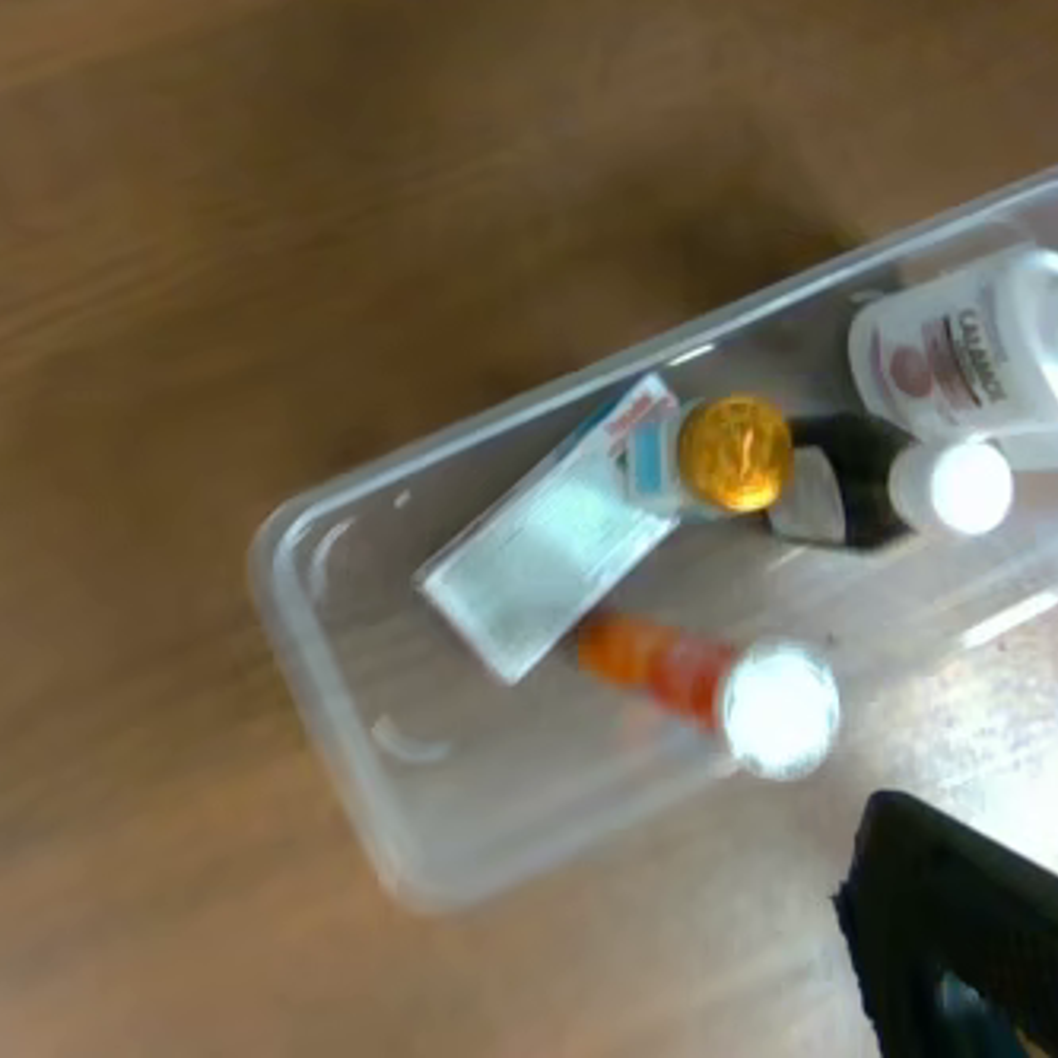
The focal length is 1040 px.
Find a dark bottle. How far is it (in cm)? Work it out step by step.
Location: (878, 487)
Opposite edges: (882, 547), (905, 432)
Size in pixels = sqrt((905 - 882)^2 + (547 - 432)^2) = 117 px
True size ≈ 4.1 cm
Depth = focal length * true size / size in pixels = 1040 * 4.1 / 117 = 36.4 cm
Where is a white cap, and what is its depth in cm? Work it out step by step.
Location: (951, 474)
Opposite edges: (949, 446), (949, 532)
Size in pixels = 532 - 446 = 86 px
True size ≈ 2.7 cm
Depth = focal length * true size / size in pixels = 1040 * 2.7 / 86 = 32.7 cm
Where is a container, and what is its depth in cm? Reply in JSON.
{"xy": [490, 773], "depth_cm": 41.6}
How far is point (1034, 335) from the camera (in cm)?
34.1
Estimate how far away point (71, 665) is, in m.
0.399
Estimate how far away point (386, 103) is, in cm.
42.2
